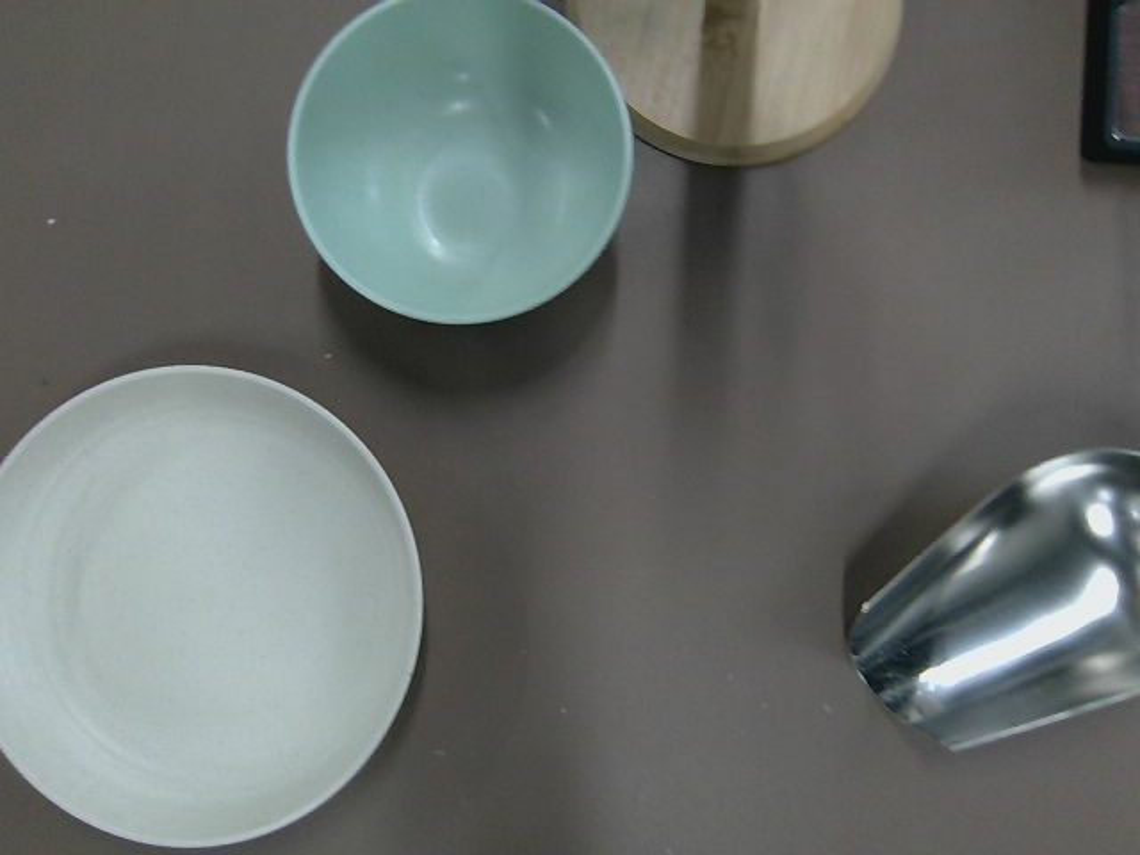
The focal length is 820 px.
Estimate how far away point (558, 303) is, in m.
0.373
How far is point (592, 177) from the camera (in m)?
0.345
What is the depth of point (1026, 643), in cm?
33.8
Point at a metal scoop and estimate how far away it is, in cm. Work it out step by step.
Pixel: (1016, 608)
Endpoints: (982, 501), (1034, 728)
Size in the image = √((1034 - 982)² + (728 - 501)²) = 233 px
Real size ≈ 9.6 cm
Depth = focal length × real size / size in the image = 820 × 9.6 / 233 = 33.8 cm
